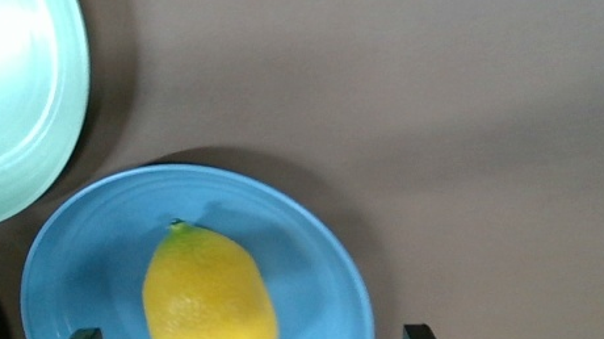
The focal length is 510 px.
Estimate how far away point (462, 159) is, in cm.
26.5
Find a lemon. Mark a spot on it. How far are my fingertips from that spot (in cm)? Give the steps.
Where the fingertips would meet: at (254, 333), depth ≈ 16.4 cm
Lemon: at (209, 305), depth ≈ 23.5 cm
Ahead = object depth - fingertip depth = 23.5 - 16.4 = 7.1 cm
Right of the fingertips ≈ -2.6 cm
Down from the fingertips ≈ 1.3 cm
Distance = √(ahead² + right² + down²) = √(7.1² + (-2.6)² + 1.3²) = 7.7 cm
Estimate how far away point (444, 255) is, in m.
0.282
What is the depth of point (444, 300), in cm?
29.1
